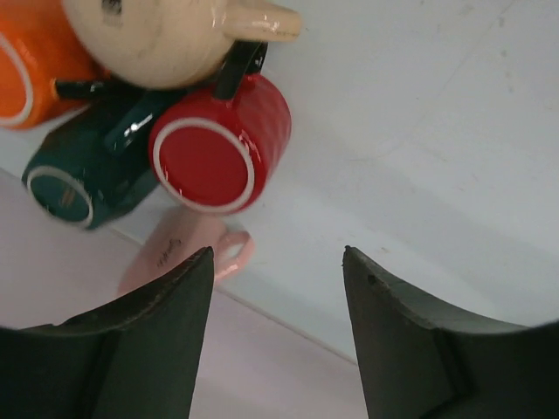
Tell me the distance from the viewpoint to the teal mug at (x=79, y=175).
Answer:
21.3 cm
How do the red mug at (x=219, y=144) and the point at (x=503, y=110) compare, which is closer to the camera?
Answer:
the red mug at (x=219, y=144)
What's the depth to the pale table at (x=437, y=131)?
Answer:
26.6 cm
